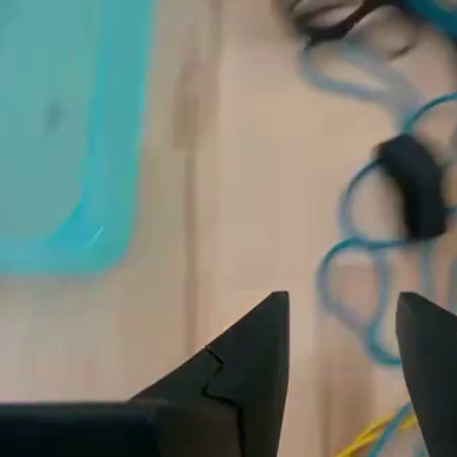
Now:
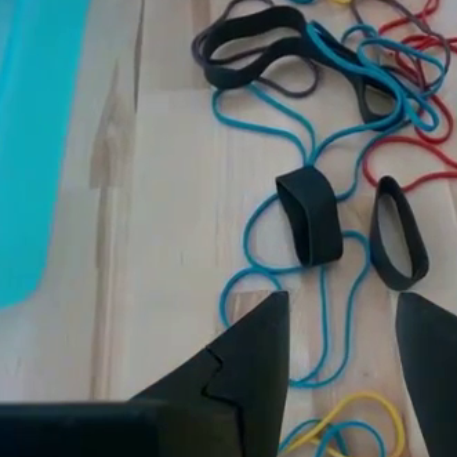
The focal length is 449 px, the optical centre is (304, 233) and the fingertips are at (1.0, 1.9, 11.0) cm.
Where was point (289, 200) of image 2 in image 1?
[392, 170]
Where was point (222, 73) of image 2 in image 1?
[311, 27]
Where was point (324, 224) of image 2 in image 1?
[425, 197]
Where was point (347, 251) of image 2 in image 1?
[451, 228]
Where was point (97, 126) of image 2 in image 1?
[177, 81]
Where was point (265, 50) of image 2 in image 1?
[358, 4]
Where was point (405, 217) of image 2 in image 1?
out of view
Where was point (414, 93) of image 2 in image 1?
out of view
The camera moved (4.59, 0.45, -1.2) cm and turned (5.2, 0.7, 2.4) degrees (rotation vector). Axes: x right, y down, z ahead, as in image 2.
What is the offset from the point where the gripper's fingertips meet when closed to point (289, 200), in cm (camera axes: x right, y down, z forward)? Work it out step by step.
In image 1: (392, 170)
Lens distortion: small
With the camera's turn undone = (392, 170) rotated by (-5.2, -0.7, -2.4) degrees = (384, 208)
Parallax in x = 384 - 289 = 95 px
Pixels from centre = 384 - 304 = 80 px
Depth = (focal length × move right - pixels from centre × move ahead) / parallax = (449 × 4.59 - 80 × (-1.2)) / 95 = (2060.91 - (-96)) / 95 = 2156.91 / 95 = 22.7 cm
Right of the camera = (x - centre x) × depth / focal length = (289 - 304) × 22.7 / 449 = -0.8 cm
Down from the camera = (y - centre y) × depth / focal length = (200 - 233) × 22.7 / 449 = -1.7 cm
Offset = (right, down, depth) - fingertips = (-0.8, -1.7, 22.7) - (1.0, 1.9, 11.0) = (-1.8, -3.6, 11.7) cm
Between the fingers? no
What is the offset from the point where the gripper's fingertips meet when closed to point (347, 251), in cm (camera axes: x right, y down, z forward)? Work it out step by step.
In image 1: (451, 228)
Lens distortion: small
With the camera's turn undone = (451, 228) rotated by (-5.2, -0.7, -2.4) degrees = (446, 263)
Parallax in x = 446 - 347 = 99 px
Pixels from centre = 446 - 304 = 142 px
Depth = (focal length × move right - pixels from centre × move ahead) / parallax = (449 × 4.59 - 142 × (-1.2)) / 99 = (2060.91 - (-170.4)) / 99 = 2231.31 / 99 = 22.5 cm
Right of the camera = (x - centre x) × depth / focal length = (347 - 304) × 22.5 / 449 = 2.2 cm
Down from the camera = (y - centre y) × depth / focal length = (251 - 233) × 22.5 / 449 = 0.9 cm
Offset = (right, down, depth) - fingertips = (2.2, 0.9, 22.5) - (1.0, 1.9, 11.0) = (1.2, -1.0, 11.5) cm
Between the fingers? no
